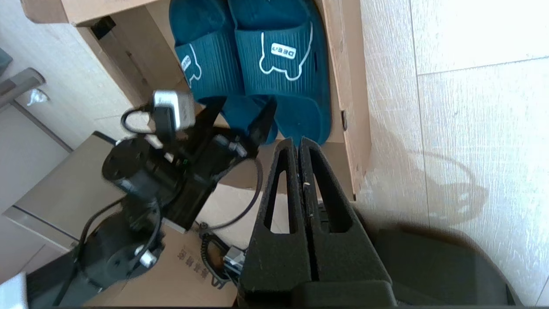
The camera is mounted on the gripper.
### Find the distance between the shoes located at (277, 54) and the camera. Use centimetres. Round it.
37 centimetres from the camera.

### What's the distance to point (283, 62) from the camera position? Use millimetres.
Depth: 369 millimetres.

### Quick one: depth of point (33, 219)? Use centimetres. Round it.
Close to 71 centimetres.

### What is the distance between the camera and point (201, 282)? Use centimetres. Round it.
Approximately 110 centimetres.

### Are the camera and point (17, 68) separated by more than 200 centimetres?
No

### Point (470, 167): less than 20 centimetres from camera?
No

